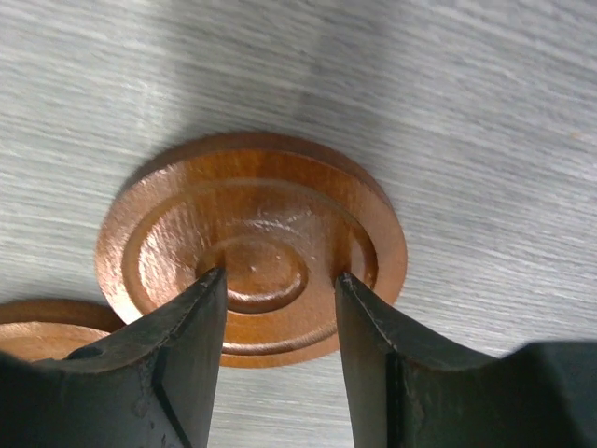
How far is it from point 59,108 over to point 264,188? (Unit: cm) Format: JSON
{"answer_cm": 6.1}
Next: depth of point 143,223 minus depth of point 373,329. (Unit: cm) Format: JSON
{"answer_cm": 4.2}
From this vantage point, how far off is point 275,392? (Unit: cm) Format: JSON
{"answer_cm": 21.7}
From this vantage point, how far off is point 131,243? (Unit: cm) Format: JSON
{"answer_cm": 13.3}
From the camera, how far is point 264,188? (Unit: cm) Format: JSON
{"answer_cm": 12.4}
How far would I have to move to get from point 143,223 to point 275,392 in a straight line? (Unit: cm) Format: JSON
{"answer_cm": 13.2}
